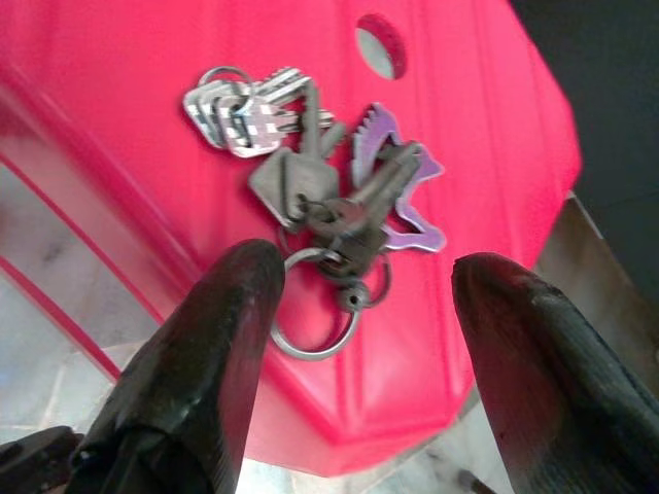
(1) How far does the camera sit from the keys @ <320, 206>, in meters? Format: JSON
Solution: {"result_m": 0.13}
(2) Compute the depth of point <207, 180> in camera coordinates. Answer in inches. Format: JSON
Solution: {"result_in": 5}
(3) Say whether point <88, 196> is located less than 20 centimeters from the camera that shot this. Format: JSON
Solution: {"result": true}
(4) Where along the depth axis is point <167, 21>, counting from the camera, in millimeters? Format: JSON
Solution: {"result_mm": 126}
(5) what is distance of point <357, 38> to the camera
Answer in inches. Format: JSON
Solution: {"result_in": 7}
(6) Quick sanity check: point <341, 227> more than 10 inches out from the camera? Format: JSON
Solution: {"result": false}
